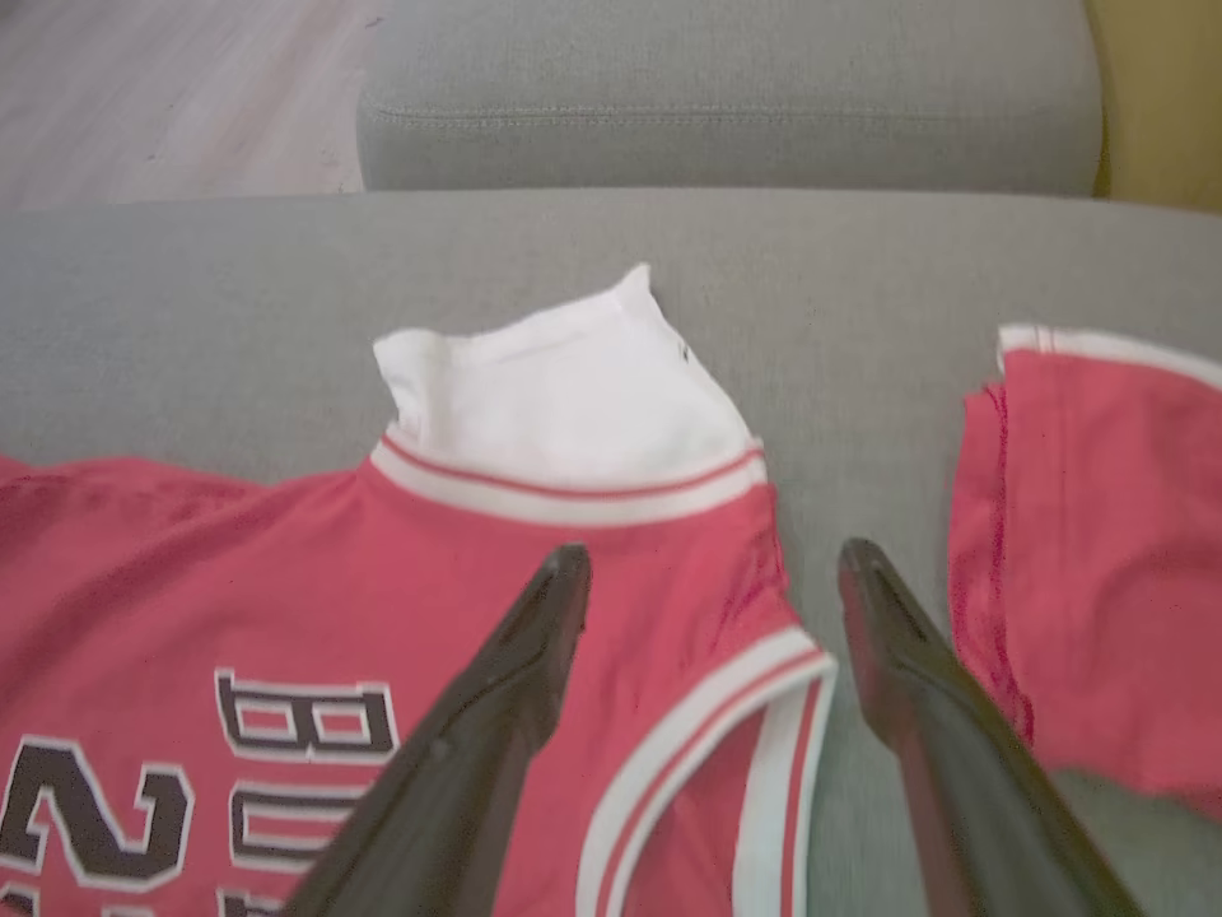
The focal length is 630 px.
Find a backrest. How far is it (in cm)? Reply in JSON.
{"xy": [727, 101], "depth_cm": 42.0}
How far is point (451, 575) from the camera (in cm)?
23.0
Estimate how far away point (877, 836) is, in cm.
19.7
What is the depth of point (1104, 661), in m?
0.18
